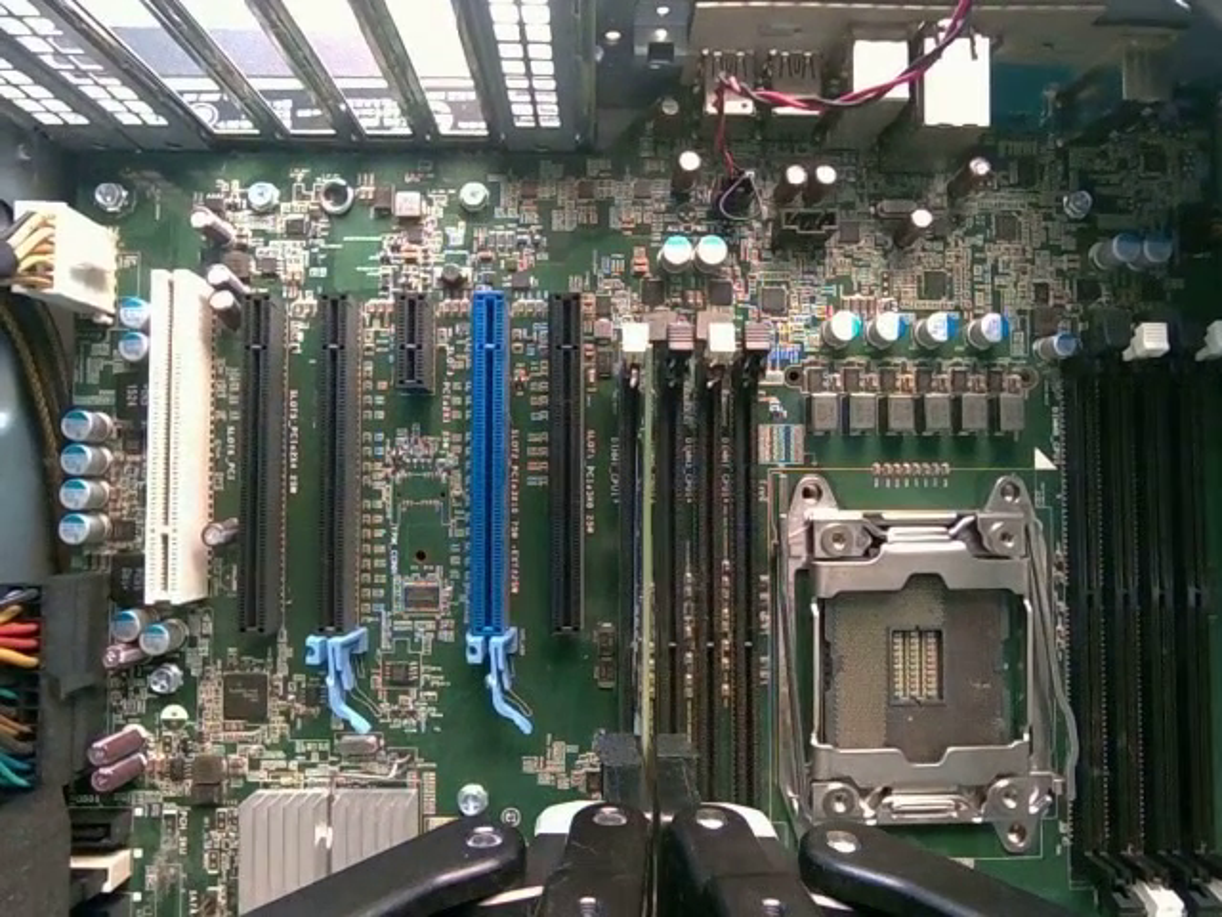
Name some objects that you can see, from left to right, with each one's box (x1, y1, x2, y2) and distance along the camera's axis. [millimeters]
white power connector: [13, 201, 116, 321], 192 mm
green computer motherboard: [76, 118, 1216, 917], 209 mm

